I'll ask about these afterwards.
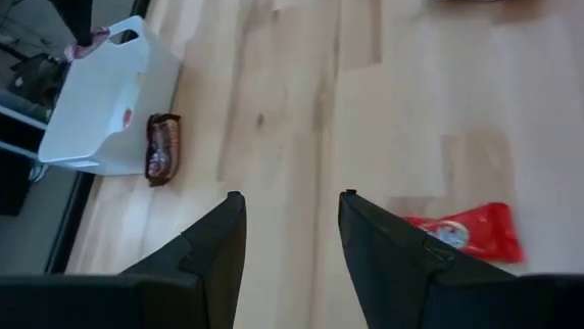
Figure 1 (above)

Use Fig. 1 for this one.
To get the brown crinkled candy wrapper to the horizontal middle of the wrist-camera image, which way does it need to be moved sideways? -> right
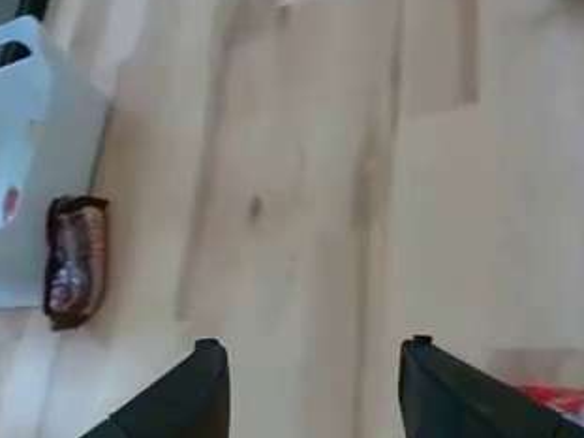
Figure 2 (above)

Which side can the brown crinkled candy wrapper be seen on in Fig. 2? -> left
